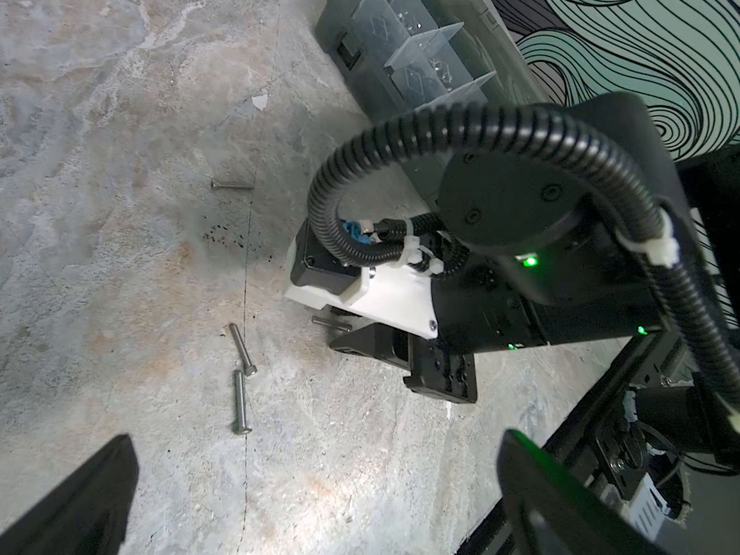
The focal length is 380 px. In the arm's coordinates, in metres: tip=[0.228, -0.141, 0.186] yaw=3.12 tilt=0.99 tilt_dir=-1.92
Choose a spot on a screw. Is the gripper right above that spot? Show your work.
Screw: at (242, 427)
Where the gripper would land: (195, 431)
Gap right in the picture ≈ 0.029 m
Gap up in the picture ≈ 0.003 m
Picture right, in the arm's axes = (cos(yaw), sin(yaw)) = (cos(3.12), sin(3.12)) = (-1.000, 0.022)
Picture up, in the arm's axes = (-sin(yaw), cos(yaw)) = (-0.022, -1.000)
Move = gap right × picture right + gap up × picture up = 0.029 × (-1.000, 0.022) + 0.003 × (-0.022, -1.000) = (-0.029, -0.002) m
Target = tip + move = (0.228, -0.141) + (-0.029, -0.002) = (0.199, -0.143) m
Length of the move = √((-0.029)² + (-0.002)²) = 0.029 m
Lined up (within 0.02 m)? 0.029 ≥ 0.02, so no
